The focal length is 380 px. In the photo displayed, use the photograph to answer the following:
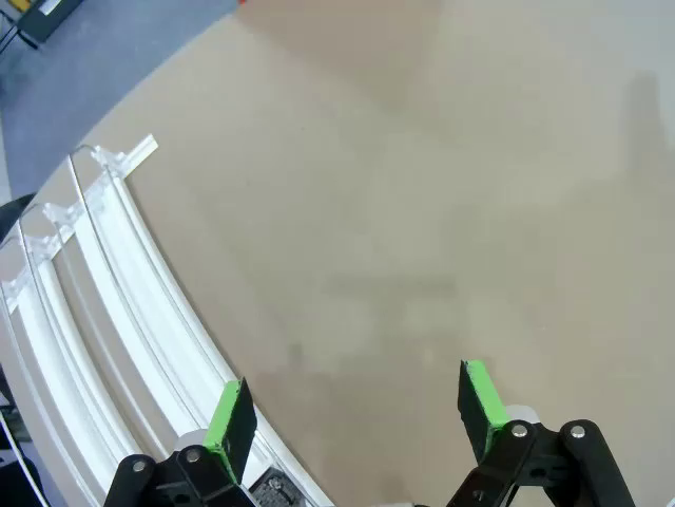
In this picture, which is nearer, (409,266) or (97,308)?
(409,266)

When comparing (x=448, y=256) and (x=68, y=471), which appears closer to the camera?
(x=448, y=256)

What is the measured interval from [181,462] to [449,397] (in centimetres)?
18.2

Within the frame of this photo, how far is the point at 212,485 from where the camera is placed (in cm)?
8.4

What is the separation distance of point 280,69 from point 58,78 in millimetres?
1588

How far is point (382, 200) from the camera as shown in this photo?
0.829 feet

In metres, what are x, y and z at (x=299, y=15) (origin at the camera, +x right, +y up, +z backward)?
(-0.041, 0.227, -0.282)

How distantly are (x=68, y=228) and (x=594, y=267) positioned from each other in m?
0.436

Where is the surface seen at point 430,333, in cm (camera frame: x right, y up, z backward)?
(5.5, -3.8, -23.8)

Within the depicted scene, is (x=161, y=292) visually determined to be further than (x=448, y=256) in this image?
Yes

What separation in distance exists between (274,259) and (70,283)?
20.0 cm

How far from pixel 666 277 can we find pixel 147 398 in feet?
1.343

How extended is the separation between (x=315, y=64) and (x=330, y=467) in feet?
0.982

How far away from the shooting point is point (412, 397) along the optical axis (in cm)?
23.5

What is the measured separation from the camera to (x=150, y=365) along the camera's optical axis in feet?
0.847

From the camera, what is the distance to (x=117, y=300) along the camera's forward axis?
0.883 feet

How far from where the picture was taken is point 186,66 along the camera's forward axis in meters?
0.292

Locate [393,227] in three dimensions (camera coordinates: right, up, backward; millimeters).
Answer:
(32, 30, -249)

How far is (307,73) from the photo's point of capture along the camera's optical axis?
273 millimetres

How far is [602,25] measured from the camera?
0.246 m

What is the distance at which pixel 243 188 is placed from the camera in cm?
26.7
